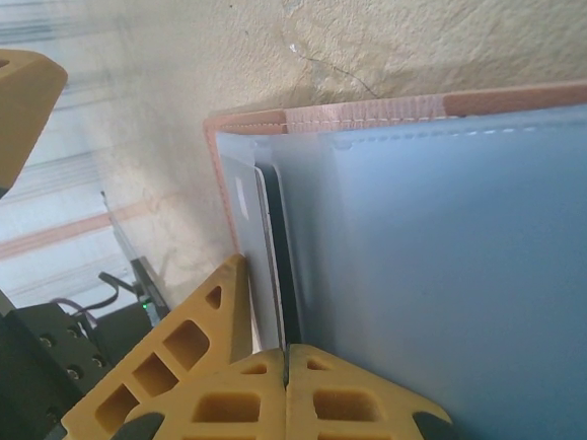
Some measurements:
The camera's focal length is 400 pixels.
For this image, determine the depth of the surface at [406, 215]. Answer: Estimated at 6.6cm.
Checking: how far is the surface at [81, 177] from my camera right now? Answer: Maybe 63.9cm.
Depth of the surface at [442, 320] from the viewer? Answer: I'd estimate 6.6cm.
